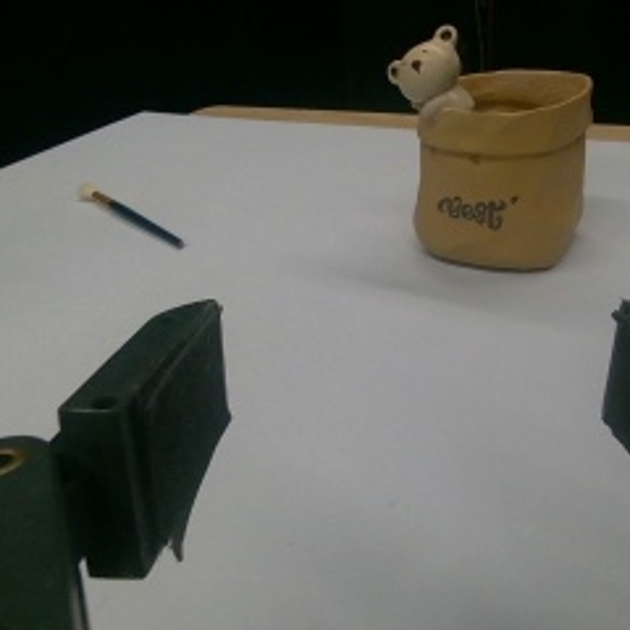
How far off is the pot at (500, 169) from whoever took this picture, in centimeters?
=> around 24.4 cm
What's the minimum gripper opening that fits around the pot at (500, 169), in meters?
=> around 0.073 m
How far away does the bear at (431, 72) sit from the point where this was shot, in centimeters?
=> around 24.0 cm
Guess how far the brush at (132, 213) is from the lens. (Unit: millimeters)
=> around 402 mm
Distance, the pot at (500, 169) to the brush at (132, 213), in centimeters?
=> around 27.3 cm
